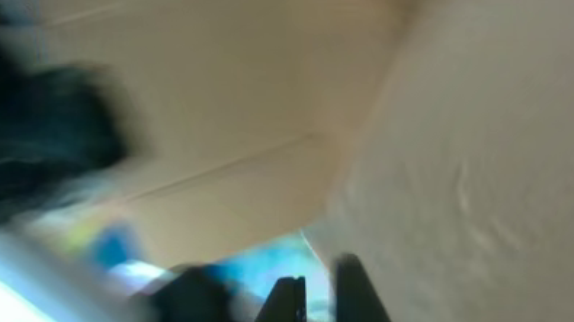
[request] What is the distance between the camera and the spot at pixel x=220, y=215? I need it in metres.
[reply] About 1.114 m from the camera.
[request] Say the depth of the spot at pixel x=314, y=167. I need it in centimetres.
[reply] Roughly 109.0 cm.
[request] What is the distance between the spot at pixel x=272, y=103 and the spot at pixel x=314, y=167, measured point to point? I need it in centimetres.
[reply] approx 17.8 cm
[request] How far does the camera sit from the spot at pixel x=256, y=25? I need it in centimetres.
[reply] Estimated at 99.0 cm.
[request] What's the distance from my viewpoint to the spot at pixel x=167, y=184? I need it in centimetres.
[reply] Roughly 106.3 cm from the viewpoint.
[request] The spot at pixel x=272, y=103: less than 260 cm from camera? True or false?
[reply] True.
